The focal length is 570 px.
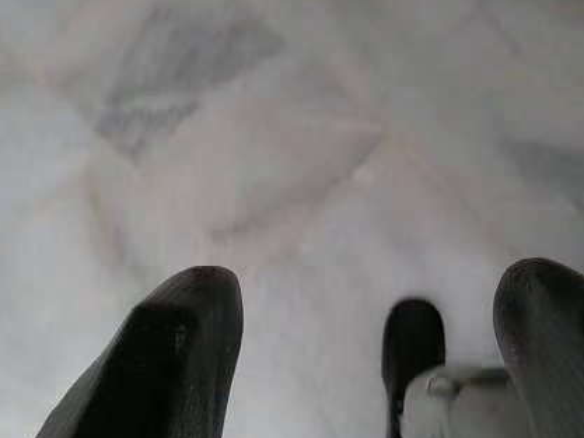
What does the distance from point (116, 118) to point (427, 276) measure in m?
0.445

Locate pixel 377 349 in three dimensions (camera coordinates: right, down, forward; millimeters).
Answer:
(101, 154, 662)

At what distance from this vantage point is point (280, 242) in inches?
27.56

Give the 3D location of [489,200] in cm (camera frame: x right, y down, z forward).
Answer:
(23.8, -2.2, 67.5)

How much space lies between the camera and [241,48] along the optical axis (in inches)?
29.69

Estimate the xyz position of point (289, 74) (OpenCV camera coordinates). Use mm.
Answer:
(-3, -183, 737)

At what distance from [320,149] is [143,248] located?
252 millimetres

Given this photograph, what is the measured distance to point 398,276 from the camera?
673mm

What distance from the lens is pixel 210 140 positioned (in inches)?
28.98

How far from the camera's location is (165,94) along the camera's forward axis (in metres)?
0.757

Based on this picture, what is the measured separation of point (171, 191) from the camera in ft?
2.400

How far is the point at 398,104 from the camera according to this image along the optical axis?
2.332 ft

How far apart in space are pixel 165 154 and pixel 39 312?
9.93 inches

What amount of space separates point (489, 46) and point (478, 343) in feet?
1.238

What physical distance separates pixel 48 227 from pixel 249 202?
0.858 feet

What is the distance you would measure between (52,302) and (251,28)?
0.431 metres

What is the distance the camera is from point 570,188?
26.36 inches

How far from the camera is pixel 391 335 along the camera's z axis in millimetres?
649
